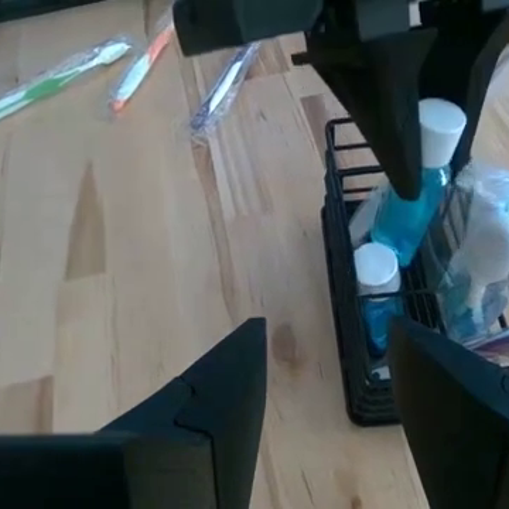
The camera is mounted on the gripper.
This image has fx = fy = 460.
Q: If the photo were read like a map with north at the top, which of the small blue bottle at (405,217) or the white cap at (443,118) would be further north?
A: The white cap.
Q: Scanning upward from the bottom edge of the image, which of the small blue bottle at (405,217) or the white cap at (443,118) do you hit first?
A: The small blue bottle.
